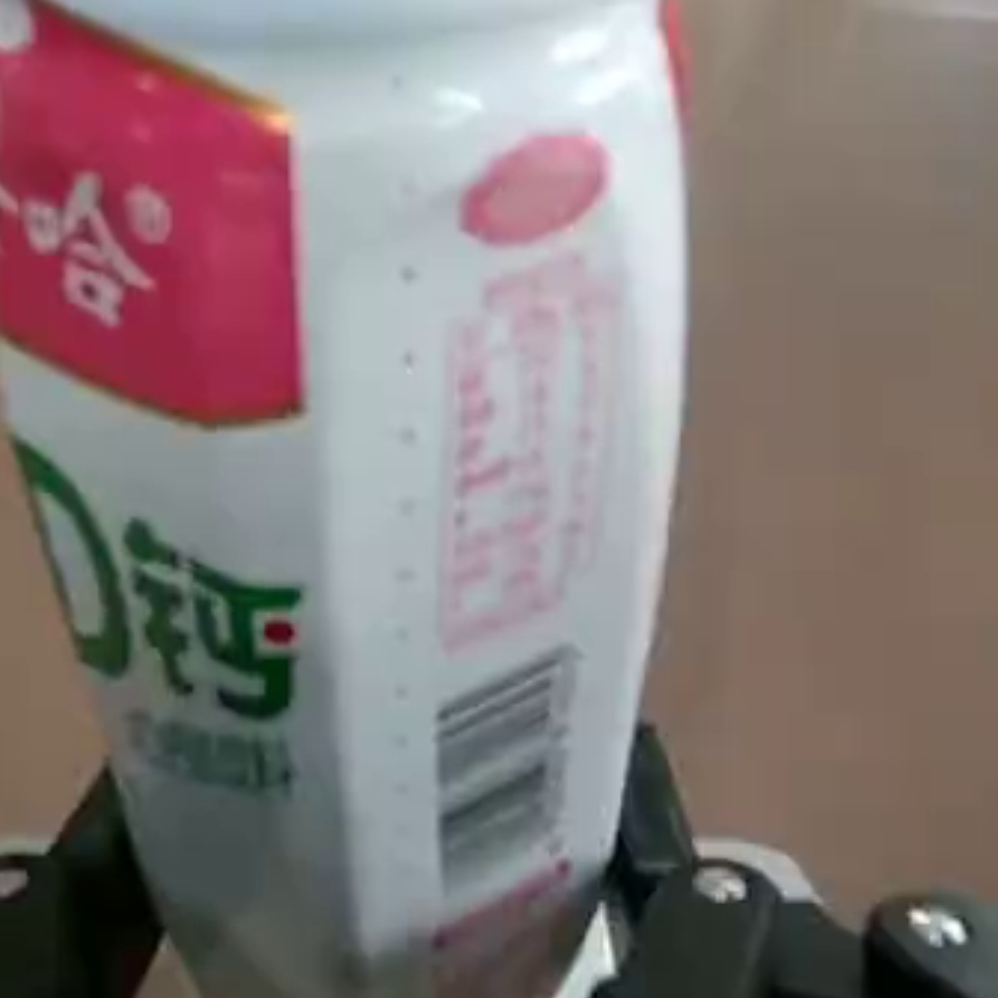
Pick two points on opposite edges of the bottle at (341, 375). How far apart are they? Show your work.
Actual size ~ 5.0 cm
Endpoints: (0, 386), (677, 365)
Size in the image = sqrt((677 - 0)**2 + (386 - 365)**2) = 677 px
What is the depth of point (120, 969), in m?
0.126
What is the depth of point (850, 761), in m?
0.211
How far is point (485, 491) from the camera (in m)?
0.083
